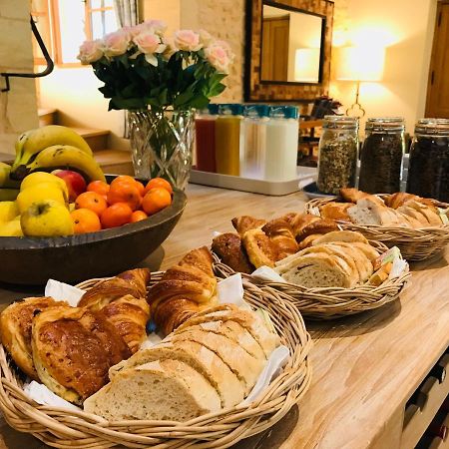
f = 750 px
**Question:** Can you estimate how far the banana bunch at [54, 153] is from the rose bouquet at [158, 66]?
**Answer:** I get 0.3 m.

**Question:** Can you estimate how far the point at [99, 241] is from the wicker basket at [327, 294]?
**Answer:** I get 0.3 m.

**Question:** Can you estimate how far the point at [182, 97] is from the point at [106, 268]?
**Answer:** I get 0.6 m.

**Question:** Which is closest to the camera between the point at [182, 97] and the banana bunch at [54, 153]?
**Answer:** The banana bunch at [54, 153], I think.

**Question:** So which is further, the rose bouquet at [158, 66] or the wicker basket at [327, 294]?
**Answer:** The rose bouquet is further away.

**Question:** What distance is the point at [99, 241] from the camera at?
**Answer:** About 1.1 m from the camera.

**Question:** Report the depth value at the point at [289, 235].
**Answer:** Around 1.3 m.

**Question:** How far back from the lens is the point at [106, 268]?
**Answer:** 1.2 m from the camera.

